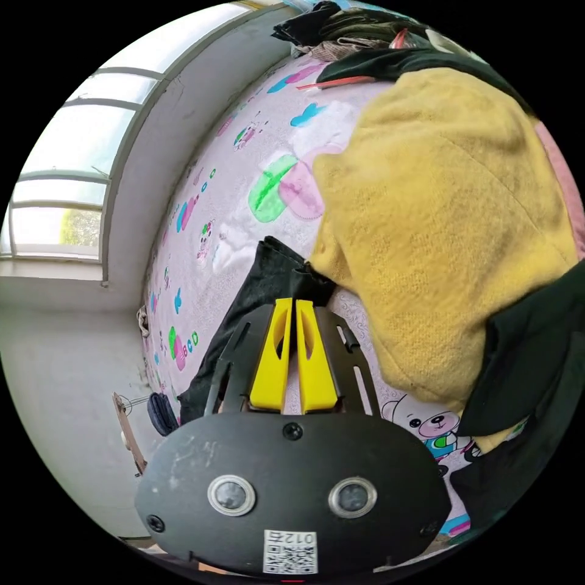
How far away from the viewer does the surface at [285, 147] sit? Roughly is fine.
Depth: 28cm.
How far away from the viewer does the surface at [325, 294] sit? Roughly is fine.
Depth: 22cm.
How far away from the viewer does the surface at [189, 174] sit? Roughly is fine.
Depth: 71cm.
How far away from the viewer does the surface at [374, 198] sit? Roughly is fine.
Depth: 11cm.
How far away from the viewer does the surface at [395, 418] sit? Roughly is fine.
Depth: 16cm.
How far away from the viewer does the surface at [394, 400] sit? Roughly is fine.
Depth: 17cm.
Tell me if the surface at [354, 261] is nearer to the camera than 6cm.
No
